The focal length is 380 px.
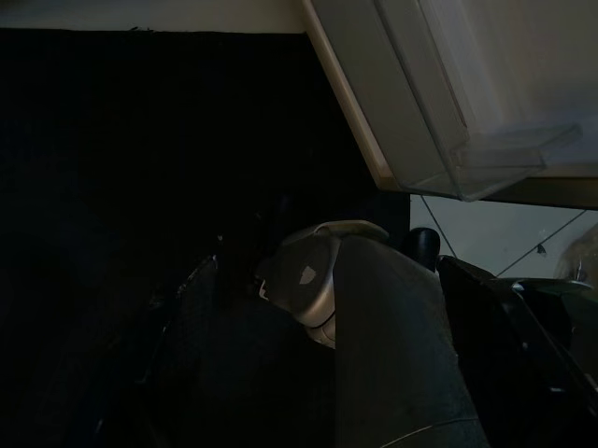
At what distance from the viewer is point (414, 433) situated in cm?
10.7

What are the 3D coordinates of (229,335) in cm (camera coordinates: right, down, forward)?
(-11.4, 17.8, 60.4)

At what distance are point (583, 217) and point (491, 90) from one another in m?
0.647

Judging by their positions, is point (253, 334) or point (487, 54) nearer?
point (487, 54)

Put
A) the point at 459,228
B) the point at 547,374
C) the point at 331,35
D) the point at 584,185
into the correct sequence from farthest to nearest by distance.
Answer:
1. the point at 459,228
2. the point at 331,35
3. the point at 584,185
4. the point at 547,374

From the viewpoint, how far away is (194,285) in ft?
0.299

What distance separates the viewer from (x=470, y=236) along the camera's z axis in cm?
74.6

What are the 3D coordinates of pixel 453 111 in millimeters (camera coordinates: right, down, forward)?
(137, -101, 330)

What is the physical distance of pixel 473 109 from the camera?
0.334 m

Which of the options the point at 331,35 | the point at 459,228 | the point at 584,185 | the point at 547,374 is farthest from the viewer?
the point at 459,228

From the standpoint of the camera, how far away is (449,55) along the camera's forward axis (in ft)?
1.065

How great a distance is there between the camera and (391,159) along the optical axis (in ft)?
1.560

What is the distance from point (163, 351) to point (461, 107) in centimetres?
33.7

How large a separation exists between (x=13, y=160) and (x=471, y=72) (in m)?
0.590

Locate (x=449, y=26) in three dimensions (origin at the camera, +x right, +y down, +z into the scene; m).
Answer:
(0.130, -0.172, 0.321)

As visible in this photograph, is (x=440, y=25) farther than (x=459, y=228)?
No

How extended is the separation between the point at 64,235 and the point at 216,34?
1.238 ft

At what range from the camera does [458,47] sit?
1.066 ft

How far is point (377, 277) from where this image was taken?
0.656 ft

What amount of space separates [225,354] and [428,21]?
53.0 centimetres

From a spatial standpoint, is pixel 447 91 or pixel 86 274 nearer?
pixel 447 91

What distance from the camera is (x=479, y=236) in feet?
2.462

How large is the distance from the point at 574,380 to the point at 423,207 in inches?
26.79
